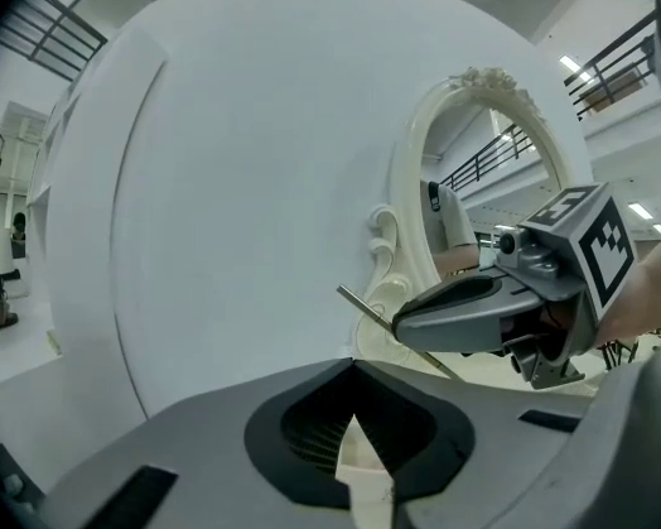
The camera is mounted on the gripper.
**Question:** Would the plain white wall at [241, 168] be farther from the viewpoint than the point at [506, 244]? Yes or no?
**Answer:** yes

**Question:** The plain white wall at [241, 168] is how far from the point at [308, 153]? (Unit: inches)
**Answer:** 6 inches

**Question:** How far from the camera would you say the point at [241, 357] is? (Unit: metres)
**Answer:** 0.42 metres

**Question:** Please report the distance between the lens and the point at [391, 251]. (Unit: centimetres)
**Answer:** 32 centimetres

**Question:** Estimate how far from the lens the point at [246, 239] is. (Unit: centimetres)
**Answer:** 40 centimetres

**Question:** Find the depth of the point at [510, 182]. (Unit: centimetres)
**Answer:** 244 centimetres

